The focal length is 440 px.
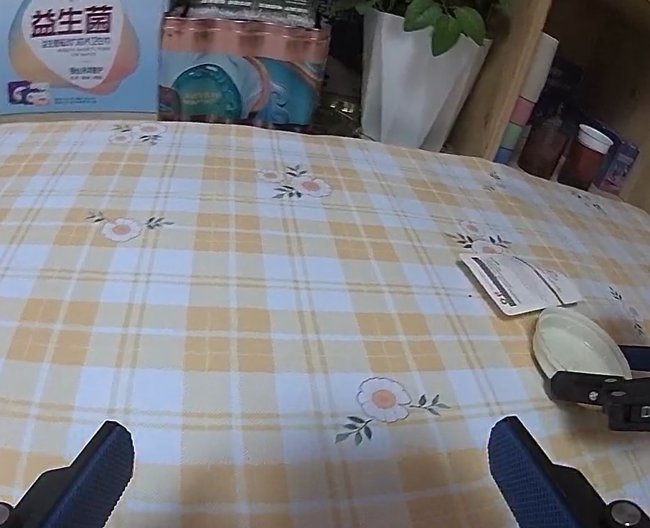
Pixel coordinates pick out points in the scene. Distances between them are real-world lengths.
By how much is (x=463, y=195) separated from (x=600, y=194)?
1.537 feet

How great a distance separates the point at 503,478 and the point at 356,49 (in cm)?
74.2

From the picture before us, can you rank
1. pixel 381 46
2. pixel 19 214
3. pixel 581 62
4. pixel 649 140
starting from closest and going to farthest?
pixel 19 214 → pixel 381 46 → pixel 649 140 → pixel 581 62

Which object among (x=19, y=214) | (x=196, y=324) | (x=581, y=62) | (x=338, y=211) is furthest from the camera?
(x=581, y=62)

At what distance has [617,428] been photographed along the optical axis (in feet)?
0.632

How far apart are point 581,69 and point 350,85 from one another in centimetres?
54.0

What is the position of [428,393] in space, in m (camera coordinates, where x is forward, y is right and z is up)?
(0.245, 0.061, -0.075)

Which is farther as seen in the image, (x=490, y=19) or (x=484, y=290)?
(x=490, y=19)

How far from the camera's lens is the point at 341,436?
212 mm

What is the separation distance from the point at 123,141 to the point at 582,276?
1.627 feet

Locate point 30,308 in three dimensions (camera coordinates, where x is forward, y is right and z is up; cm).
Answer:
(22.7, -18.0, -2.4)

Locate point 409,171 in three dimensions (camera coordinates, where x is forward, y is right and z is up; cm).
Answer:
(49.2, 9.6, 10.7)

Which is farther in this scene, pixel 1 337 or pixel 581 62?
pixel 581 62

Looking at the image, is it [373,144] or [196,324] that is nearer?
[196,324]

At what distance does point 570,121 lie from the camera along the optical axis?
83.3cm

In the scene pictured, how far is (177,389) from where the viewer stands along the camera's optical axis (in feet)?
0.694

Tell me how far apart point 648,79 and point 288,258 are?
85.3 centimetres

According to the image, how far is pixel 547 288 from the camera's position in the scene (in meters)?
0.340

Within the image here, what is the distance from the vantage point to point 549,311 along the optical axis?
31.6 centimetres

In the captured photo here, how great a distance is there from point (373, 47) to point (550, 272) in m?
0.364

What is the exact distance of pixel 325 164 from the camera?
0.453 metres

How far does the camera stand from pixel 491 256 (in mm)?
363

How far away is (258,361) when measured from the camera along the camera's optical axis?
238mm
